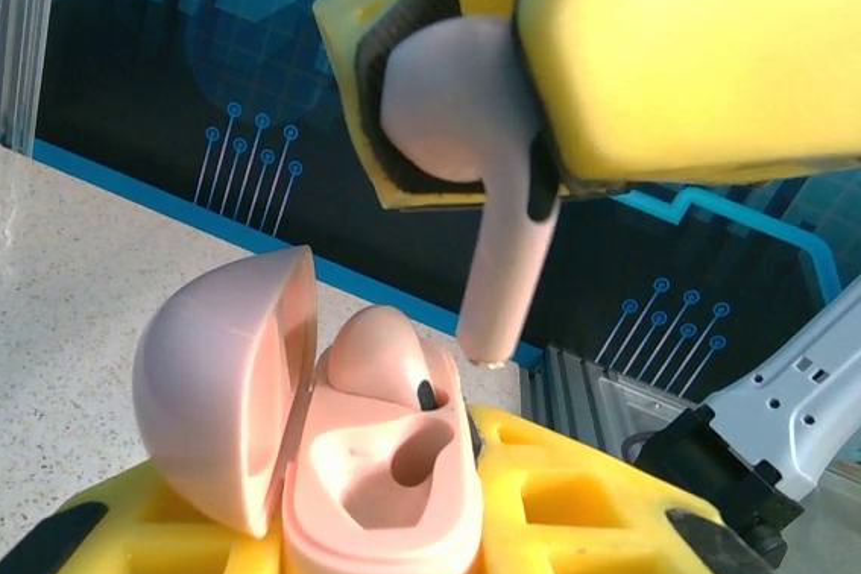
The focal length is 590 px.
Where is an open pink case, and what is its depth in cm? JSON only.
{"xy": [375, 477], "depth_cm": 6.6}
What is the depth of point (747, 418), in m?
0.359
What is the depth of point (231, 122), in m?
0.710
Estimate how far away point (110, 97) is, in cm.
72.9
